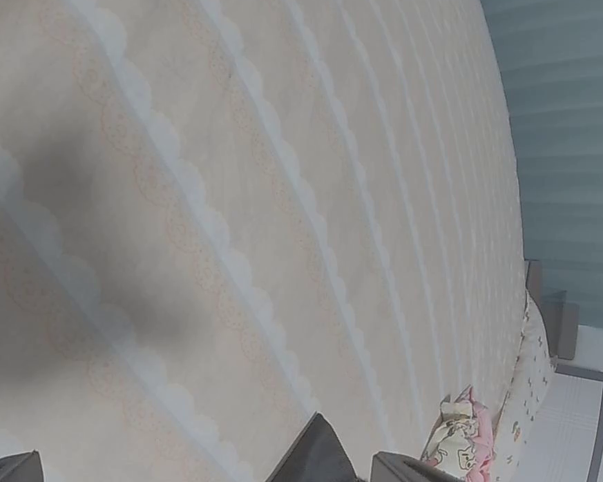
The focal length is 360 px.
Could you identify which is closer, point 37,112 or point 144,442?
point 37,112

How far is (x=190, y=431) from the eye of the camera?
17.6 centimetres

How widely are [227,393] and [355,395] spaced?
0.537 ft

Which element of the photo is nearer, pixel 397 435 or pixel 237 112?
pixel 237 112

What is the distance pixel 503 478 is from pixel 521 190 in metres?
1.155

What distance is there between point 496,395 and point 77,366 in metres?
1.248

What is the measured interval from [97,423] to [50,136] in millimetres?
132

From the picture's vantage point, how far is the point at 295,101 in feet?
0.799

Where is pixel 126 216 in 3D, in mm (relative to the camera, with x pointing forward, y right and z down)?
(149, -78, -13)

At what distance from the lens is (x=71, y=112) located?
128 mm

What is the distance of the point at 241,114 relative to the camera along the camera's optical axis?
0.205 m

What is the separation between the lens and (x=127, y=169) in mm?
150

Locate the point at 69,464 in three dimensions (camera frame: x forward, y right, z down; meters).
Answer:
(0.121, -0.102, 0.103)

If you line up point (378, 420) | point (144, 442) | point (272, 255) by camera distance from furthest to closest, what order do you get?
point (378, 420) → point (272, 255) → point (144, 442)

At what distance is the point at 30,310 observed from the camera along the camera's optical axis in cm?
11.4

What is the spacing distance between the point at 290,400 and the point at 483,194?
632mm

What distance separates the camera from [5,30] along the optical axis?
103 millimetres

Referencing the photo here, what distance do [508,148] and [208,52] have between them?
43.43 inches

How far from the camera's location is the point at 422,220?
425mm

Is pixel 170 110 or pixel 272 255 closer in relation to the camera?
pixel 170 110

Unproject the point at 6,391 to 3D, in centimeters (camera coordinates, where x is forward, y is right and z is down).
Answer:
(10.3, -11.5, 5.9)

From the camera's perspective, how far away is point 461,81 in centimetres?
60.7

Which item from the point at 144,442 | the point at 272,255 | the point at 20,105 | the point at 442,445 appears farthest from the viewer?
the point at 442,445
